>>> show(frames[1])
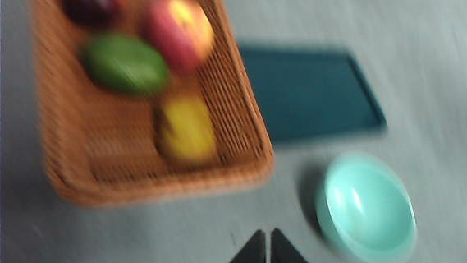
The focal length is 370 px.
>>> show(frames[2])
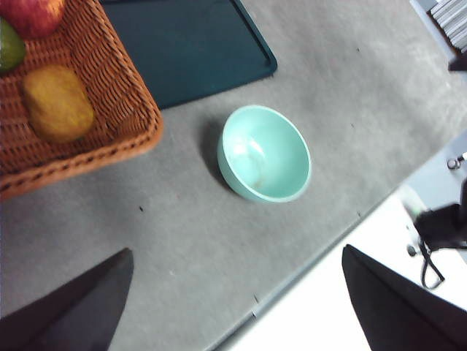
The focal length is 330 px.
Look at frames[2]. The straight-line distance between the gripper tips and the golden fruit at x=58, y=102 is 254 mm.
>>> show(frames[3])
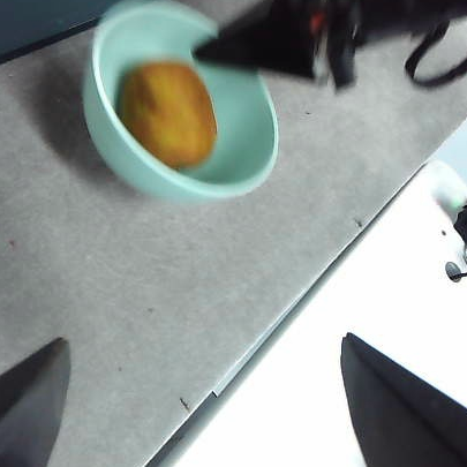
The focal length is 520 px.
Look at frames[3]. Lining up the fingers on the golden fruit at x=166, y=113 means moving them 26 mm to the left and 22 mm up.
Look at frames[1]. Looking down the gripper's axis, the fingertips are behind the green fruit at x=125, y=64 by 260 mm.
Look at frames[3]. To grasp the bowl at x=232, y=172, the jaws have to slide right.
